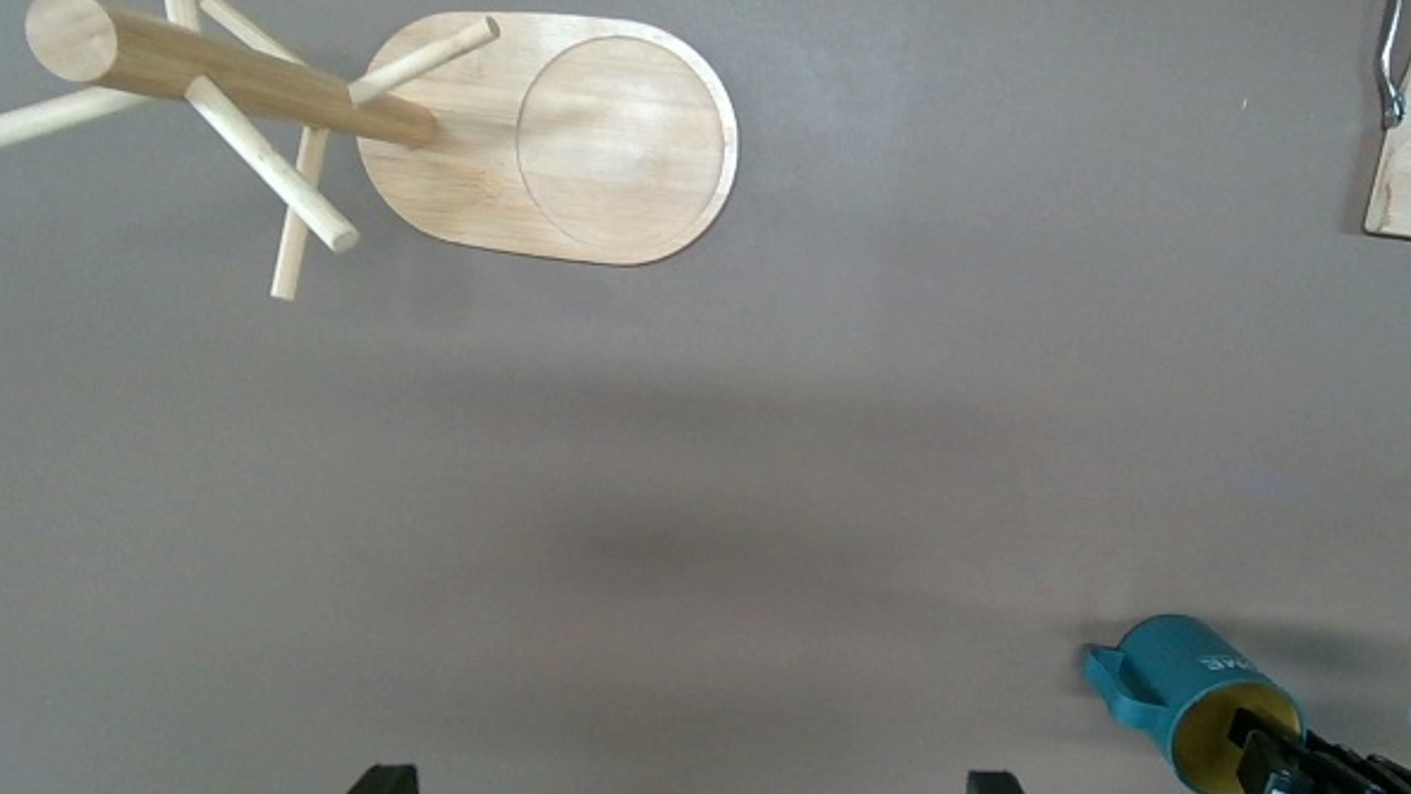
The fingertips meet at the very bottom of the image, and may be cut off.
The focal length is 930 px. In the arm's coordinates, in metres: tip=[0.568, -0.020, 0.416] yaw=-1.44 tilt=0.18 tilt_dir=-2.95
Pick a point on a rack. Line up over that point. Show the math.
Rack: at (560, 137)
Spot straight below the gripper: (730, 354)
Gap right in the image ≈ -0.095 m
Gap up in the image ≈ 0.129 m
Image right, in the arm's axes = (cos(yaw), sin(yaw)) = (cos(-1.44), sin(-1.44)) = (0.130, -0.991)
Image up, in the arm's axes = (-sin(yaw), cos(yaw)) = (0.991, 0.130)
Move = gap right * image right + gap up * image up = -0.095 * (0.130, -0.991) + 0.129 * (0.991, 0.130) = (0.115, 0.111) m
Goal = tip + move = (0.568, -0.020) + (0.115, 0.111) = (0.683, 0.091) m
Length of the move = sqrt(0.115^2 + 0.111^2) = 0.160 m
Lined up before the move (within 0.02 m)? 0.160 >= 0.02, so no
